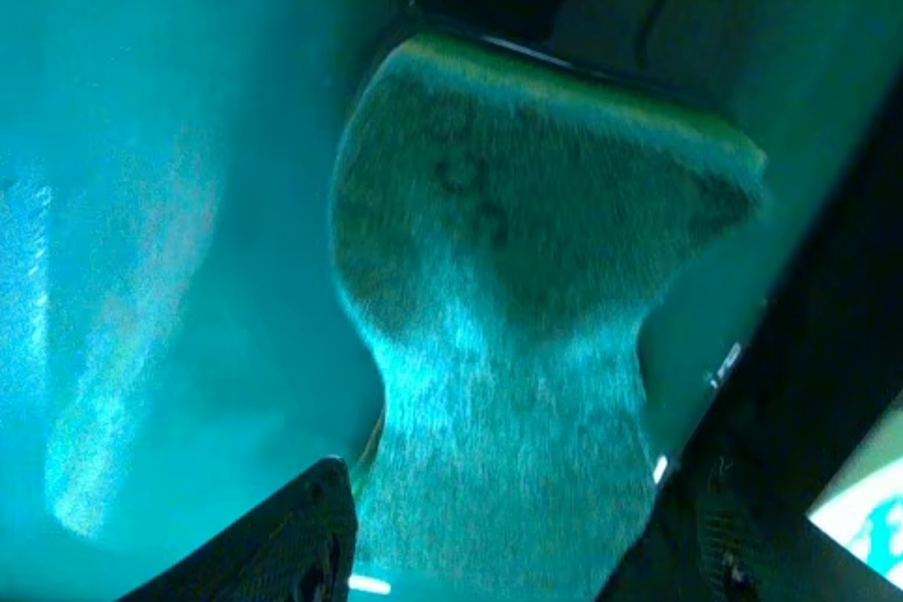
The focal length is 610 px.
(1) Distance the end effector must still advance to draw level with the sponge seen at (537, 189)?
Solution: About 2.1 centimetres, forward only.
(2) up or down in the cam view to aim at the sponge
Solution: Up, in its own frame.
